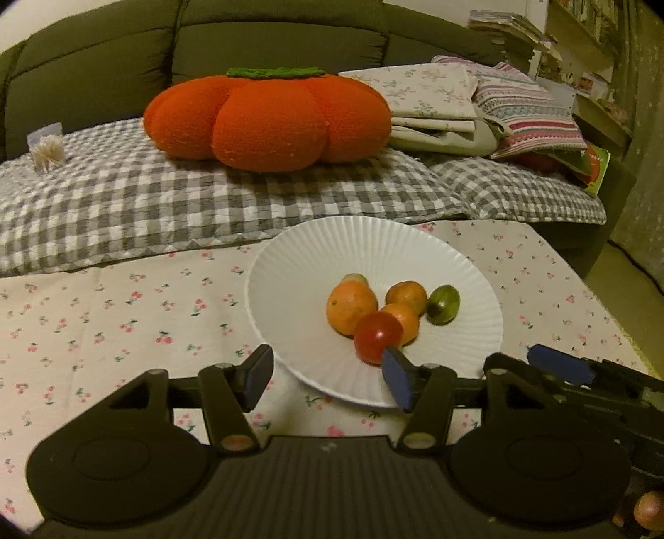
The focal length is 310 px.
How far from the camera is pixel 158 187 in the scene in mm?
302

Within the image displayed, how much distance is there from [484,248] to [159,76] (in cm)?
82.8

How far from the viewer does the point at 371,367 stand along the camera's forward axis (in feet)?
0.686

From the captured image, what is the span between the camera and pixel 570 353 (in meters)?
0.250

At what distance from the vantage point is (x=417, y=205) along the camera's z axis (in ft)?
1.266

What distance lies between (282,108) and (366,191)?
5.79 inches

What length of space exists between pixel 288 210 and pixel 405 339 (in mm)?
194

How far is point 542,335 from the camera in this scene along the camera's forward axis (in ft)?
0.880

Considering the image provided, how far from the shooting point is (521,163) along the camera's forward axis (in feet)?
1.877

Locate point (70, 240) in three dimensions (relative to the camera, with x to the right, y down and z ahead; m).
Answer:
(-0.286, -0.043, 0.253)

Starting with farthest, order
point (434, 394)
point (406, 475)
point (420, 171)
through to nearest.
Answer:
point (420, 171) > point (434, 394) > point (406, 475)

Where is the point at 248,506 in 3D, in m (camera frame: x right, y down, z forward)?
(-0.014, 0.040, 0.042)

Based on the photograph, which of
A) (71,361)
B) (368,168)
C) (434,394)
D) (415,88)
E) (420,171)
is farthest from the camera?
(415,88)

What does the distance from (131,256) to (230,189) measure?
0.133m

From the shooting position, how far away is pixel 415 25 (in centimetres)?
69.9

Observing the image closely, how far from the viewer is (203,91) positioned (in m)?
0.293

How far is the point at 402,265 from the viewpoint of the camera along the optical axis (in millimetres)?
303

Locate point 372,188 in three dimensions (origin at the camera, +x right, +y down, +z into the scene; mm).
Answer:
(56, -115, 381)

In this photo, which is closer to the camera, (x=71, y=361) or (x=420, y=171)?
(x=71, y=361)

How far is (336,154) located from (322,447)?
0.342 m

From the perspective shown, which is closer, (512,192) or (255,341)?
(255,341)

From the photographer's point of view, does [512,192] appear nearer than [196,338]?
No

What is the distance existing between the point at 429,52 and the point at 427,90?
15.72 inches
